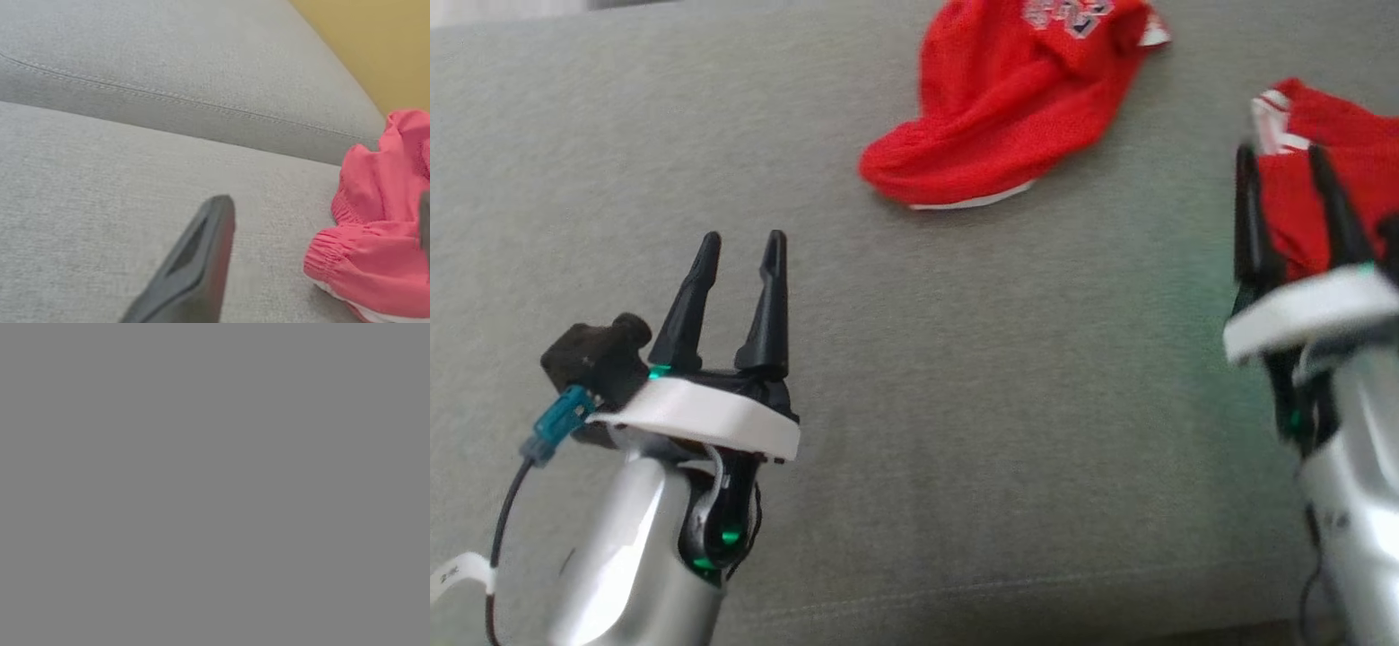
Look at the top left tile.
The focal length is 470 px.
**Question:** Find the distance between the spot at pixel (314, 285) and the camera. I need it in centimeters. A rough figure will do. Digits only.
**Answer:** 28

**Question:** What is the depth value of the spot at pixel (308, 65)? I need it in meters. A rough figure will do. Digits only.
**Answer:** 0.71

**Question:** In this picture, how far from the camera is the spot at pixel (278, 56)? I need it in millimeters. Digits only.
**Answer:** 689

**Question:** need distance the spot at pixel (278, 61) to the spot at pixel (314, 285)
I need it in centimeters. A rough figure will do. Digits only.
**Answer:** 46

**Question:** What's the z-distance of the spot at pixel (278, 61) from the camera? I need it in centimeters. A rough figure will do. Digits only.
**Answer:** 68

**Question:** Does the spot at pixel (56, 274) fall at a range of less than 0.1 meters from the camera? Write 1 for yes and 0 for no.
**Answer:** 0

